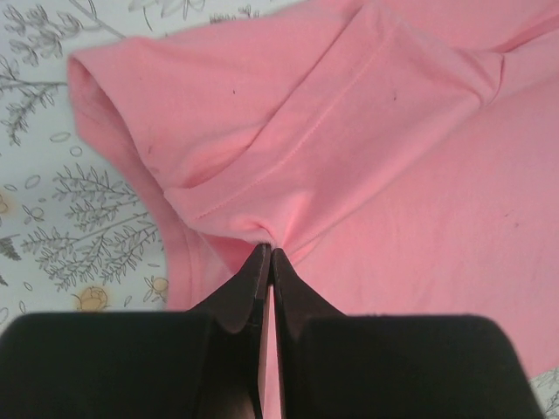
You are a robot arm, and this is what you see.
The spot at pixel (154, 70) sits 18.9 cm from the camera.
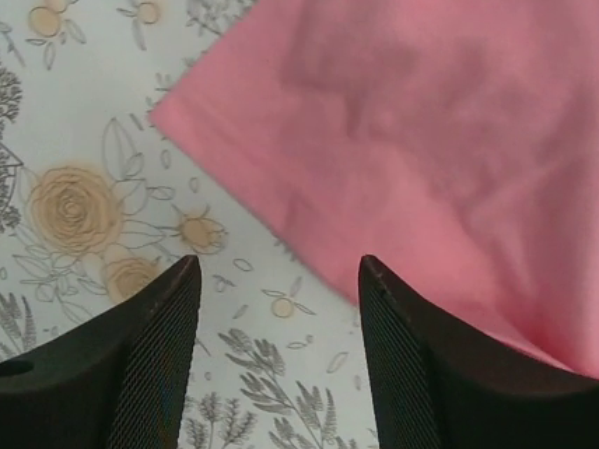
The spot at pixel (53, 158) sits 22.4 cm from the camera.
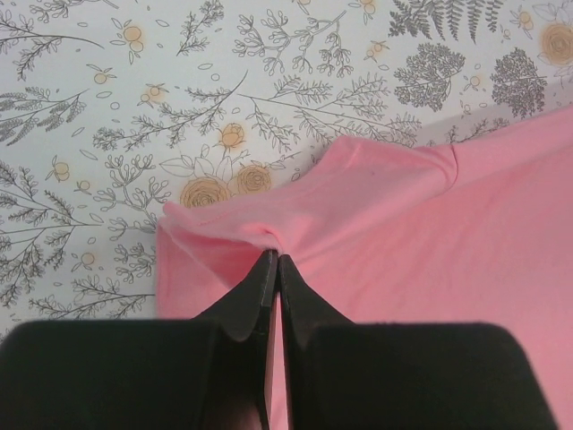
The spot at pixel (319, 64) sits 28.9 cm from the camera.
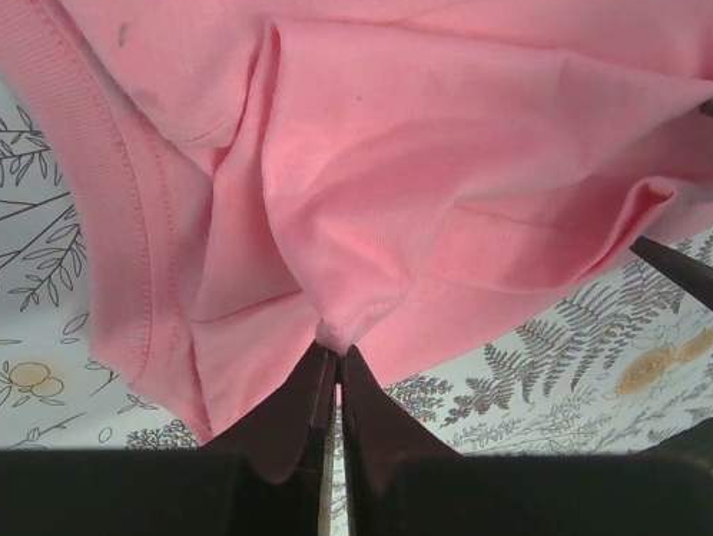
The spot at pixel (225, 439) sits 8.1 cm from the camera.
